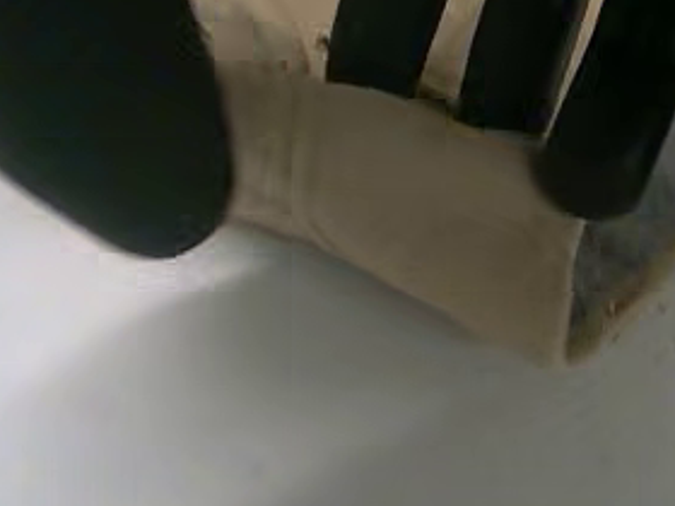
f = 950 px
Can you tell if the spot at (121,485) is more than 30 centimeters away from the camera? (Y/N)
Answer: N
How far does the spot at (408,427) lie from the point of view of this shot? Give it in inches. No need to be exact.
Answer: Around 5 inches.
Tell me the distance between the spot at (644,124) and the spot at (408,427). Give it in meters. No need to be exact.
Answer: The distance is about 0.05 meters.
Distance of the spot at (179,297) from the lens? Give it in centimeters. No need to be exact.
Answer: I'd say 15 centimeters.
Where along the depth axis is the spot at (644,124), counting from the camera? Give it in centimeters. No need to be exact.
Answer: Roughly 12 centimeters from the viewpoint.
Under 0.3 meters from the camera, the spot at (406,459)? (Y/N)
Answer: Y
